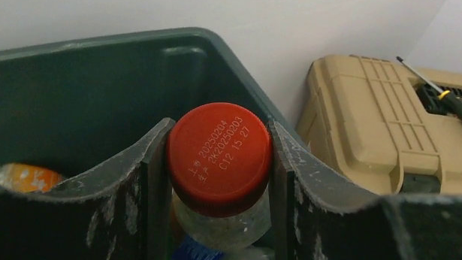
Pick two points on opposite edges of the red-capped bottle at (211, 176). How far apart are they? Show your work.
True size ~ 3.2 cm
Edge pixels: (170, 176), (268, 176)
Size in the image = 268 - 170 = 98 px
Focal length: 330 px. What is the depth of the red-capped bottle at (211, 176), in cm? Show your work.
Depth = focal length * true size / size in the image = 330 * 3.2 / 98 = 10.8 cm
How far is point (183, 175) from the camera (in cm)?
10.7
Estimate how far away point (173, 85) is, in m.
0.300
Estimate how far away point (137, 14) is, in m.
0.299
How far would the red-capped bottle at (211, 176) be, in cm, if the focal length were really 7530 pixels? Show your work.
Depth = focal length * true size / size in the image = 7530 * 3.2 / 98 = 245.9 cm
